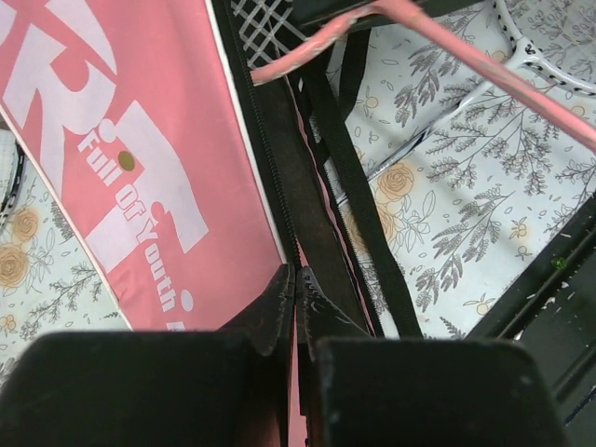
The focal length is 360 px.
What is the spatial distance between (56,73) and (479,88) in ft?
0.956

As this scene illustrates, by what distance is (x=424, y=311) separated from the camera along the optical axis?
273 mm

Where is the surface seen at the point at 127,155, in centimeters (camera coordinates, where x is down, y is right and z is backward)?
(-4.3, -10.2, -21.3)

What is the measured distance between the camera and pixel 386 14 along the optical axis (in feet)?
0.530

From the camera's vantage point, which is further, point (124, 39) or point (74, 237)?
point (74, 237)

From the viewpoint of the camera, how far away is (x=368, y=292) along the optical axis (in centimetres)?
27.6

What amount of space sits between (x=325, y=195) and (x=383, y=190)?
0.045m

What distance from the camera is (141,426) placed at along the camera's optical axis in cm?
2.9

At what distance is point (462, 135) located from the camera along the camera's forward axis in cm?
27.4

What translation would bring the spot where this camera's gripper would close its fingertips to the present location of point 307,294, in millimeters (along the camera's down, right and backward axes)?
(1, 4, 41)

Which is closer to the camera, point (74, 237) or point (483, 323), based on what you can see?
point (483, 323)

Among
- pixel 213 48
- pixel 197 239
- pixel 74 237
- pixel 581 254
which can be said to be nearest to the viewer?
pixel 213 48

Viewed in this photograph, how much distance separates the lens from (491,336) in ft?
0.877

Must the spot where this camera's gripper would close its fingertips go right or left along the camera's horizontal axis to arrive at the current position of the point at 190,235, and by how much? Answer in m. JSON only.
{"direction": "left", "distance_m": 0.057}

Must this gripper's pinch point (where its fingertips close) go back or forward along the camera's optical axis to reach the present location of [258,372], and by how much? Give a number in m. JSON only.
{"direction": "back", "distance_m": 0.105}

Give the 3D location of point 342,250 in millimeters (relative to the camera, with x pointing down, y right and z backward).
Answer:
(18, 33, -277)

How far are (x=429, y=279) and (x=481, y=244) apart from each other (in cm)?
4.6

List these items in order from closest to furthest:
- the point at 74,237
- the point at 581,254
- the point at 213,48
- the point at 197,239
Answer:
the point at 213,48, the point at 197,239, the point at 581,254, the point at 74,237

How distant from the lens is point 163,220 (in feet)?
0.680

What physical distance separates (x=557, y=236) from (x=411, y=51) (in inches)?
6.99

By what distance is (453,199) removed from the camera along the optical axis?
10.76 inches

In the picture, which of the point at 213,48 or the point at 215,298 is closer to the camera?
the point at 213,48

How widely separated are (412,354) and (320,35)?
0.171 metres

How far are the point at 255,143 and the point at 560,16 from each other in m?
0.264

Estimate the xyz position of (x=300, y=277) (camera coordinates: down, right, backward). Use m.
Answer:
(0.018, 0.000, -0.127)

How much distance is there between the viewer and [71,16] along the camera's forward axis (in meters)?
0.213

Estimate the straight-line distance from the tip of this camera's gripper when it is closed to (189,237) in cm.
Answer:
7.7
